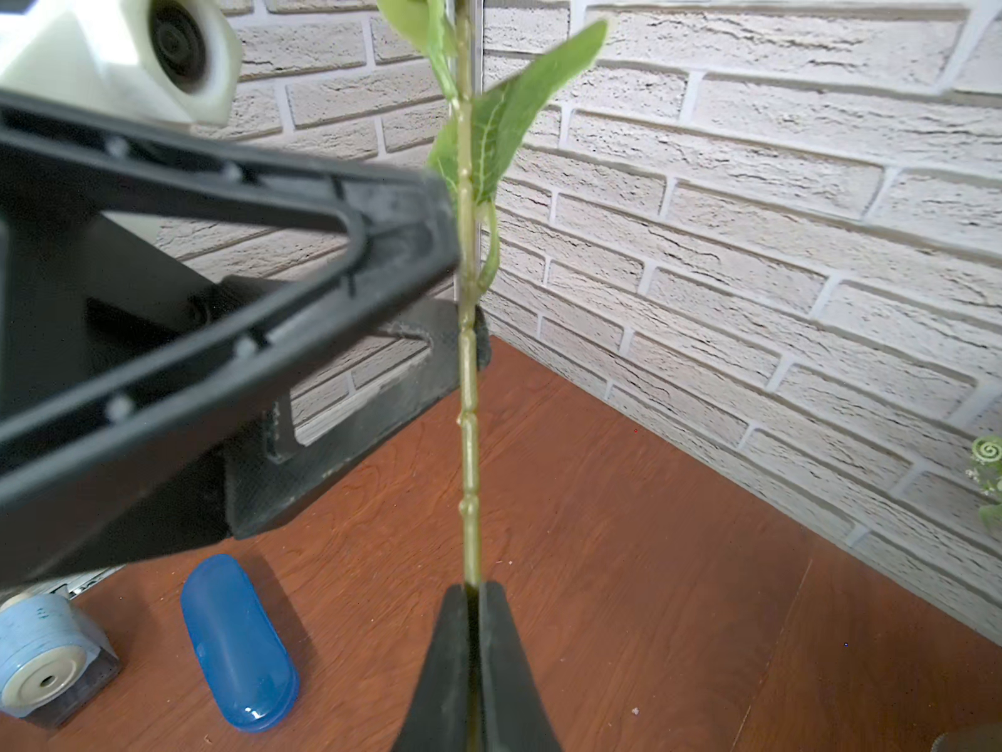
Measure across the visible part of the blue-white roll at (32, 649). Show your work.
Actual size ≈ 7.9 cm
Edges: (0, 612), (66, 690)
Size in the image = √((66 − 0)² + (690 − 612)²) = 102 px
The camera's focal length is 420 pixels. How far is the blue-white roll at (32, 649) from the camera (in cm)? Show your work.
Distance = focal length × actual size ÷ size in the image = 420 × 7.9 ÷ 102 = 32.5 cm
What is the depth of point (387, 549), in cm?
46.9
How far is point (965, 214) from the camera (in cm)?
32.3
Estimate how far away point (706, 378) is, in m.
0.530
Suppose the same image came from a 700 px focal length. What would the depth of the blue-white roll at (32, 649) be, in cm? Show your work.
Distance = focal length × actual size ÷ size in the image = 700 × 7.9 ÷ 102 = 54.2 cm
